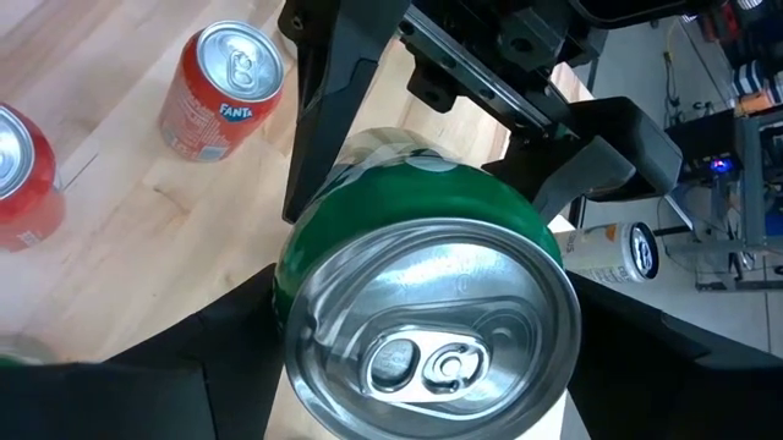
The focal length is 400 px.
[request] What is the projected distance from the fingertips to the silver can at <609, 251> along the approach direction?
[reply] Close to 21.1 cm.
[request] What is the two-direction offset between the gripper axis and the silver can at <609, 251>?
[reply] Move the gripper 17.7 cm to the right and 8.9 cm down.
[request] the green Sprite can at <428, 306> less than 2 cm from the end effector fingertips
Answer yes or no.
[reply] No
